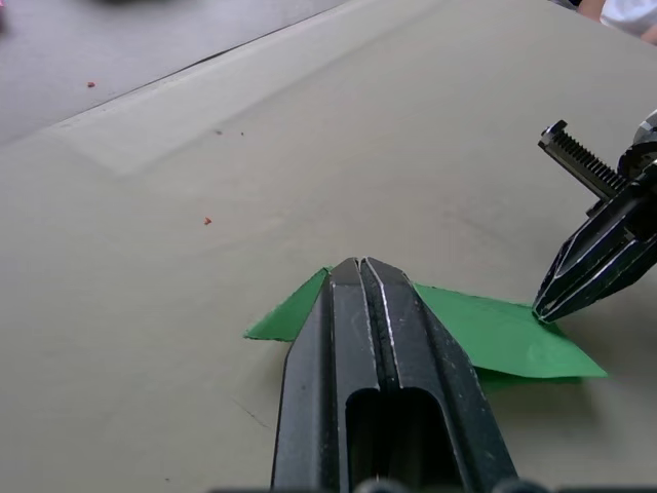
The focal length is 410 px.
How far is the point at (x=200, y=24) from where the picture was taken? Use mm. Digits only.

298

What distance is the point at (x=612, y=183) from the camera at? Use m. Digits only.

0.202

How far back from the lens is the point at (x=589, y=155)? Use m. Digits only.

0.210

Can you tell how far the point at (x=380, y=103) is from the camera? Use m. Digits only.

0.278

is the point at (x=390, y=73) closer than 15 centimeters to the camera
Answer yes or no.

no

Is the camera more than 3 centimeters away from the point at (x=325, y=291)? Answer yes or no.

yes

